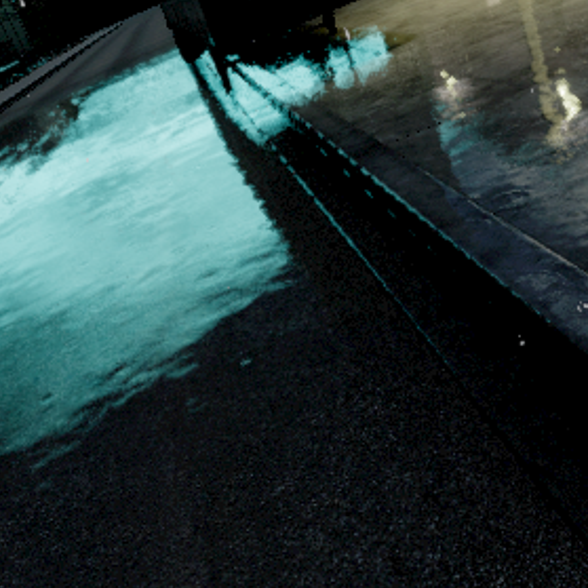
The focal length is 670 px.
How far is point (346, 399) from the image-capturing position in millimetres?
3581

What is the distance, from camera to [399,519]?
2.83 metres

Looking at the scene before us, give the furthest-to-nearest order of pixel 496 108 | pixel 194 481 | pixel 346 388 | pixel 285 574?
pixel 496 108
pixel 346 388
pixel 194 481
pixel 285 574

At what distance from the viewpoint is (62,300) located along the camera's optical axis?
6.13 meters

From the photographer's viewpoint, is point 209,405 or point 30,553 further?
point 209,405

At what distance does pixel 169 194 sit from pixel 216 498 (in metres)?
5.43

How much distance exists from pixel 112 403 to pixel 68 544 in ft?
3.74

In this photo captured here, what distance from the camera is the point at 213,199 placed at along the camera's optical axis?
730cm

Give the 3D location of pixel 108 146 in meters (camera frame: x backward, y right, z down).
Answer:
(-12.57, -3.65, -2.88)

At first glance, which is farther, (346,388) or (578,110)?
(578,110)

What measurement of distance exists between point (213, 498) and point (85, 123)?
51.2 ft

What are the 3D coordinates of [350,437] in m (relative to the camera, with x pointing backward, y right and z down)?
(-3.32, 0.24, 0.67)

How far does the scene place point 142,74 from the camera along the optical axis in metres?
22.8

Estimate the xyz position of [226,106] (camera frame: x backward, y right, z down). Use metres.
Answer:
(-11.83, -1.26, -3.36)

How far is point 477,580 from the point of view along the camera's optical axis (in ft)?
8.24

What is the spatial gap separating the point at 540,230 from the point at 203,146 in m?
6.63

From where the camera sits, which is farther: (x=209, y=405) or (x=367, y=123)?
(x=367, y=123)

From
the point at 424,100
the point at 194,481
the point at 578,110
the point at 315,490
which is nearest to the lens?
the point at 315,490

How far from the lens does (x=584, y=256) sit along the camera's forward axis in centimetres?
357

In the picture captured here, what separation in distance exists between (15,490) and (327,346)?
199cm

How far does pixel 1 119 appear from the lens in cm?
2954

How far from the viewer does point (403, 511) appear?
9.38ft

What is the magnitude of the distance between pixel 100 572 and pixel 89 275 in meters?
3.95
